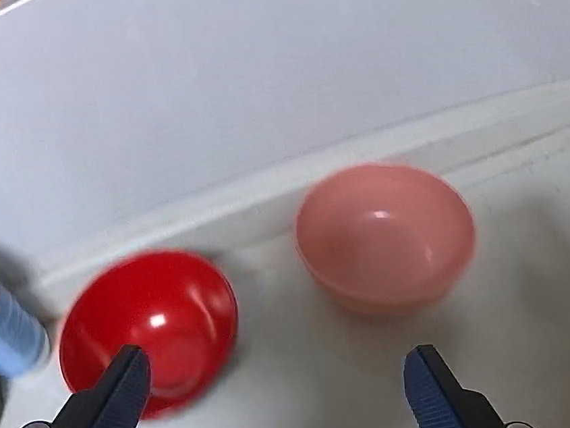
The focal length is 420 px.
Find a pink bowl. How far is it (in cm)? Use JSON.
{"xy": [384, 235], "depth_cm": 30.2}
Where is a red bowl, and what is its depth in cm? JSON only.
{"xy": [171, 305], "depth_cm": 27.5}
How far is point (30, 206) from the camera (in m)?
0.256
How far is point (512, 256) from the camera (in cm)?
29.0
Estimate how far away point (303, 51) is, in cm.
25.2
